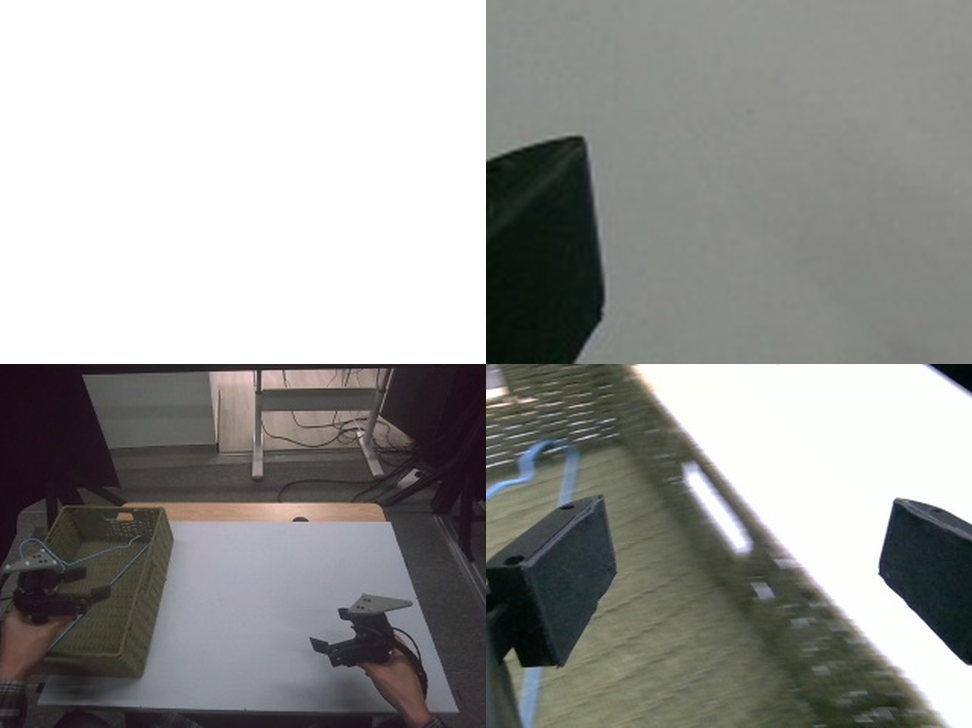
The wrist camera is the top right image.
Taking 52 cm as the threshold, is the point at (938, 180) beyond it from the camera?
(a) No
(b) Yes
(a) No

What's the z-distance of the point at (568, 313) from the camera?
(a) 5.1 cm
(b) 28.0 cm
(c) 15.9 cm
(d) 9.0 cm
(d) 9.0 cm

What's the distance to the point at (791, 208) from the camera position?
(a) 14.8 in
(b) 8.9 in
(b) 8.9 in

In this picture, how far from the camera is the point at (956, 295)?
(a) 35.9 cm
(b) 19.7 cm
(b) 19.7 cm

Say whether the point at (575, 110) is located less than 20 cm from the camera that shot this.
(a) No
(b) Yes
(a) No

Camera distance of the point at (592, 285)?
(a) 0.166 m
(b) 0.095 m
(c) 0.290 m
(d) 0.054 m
(b) 0.095 m

